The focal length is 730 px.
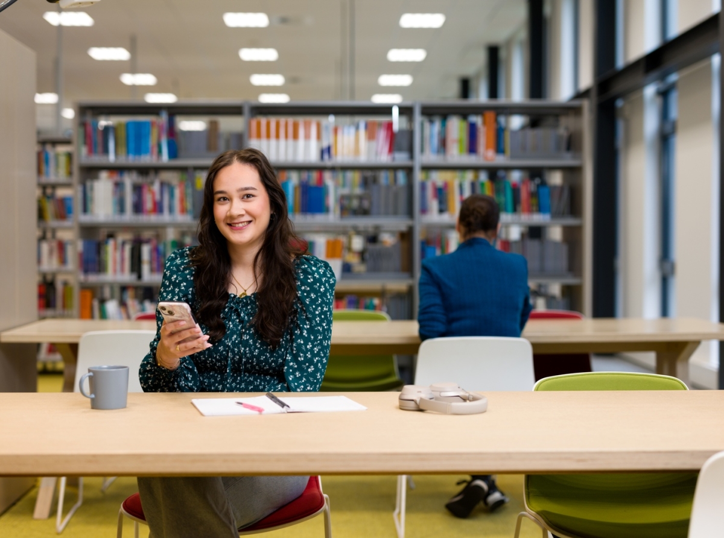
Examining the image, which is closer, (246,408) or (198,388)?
(246,408)

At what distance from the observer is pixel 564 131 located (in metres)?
5.22

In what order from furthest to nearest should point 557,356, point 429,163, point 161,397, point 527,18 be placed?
point 527,18
point 429,163
point 557,356
point 161,397

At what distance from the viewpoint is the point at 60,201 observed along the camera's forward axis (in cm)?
690

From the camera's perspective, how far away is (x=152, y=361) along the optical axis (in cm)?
184

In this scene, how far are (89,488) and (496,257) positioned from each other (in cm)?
209

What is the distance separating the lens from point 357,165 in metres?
5.08

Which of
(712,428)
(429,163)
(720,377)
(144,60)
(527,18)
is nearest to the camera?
(712,428)

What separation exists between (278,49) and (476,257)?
739cm

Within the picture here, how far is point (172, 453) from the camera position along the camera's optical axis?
1214mm

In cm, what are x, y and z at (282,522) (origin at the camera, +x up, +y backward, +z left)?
(-59, -171, 19)

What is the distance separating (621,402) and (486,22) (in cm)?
775

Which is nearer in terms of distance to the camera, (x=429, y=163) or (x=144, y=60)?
(x=429, y=163)

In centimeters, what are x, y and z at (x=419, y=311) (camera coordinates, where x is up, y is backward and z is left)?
(-17, -291, -23)

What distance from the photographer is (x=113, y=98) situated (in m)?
12.5

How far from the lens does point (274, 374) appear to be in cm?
191

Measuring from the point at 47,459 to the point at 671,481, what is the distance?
1.40 meters

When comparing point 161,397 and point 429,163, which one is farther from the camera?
point 429,163

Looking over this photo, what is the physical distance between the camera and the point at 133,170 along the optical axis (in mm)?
5574

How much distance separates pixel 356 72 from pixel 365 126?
6204 mm

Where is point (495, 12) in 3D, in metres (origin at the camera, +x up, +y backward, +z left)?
(2.92, -8.34, -1.52)

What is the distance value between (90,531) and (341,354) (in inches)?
49.6

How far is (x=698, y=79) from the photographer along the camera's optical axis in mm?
5426
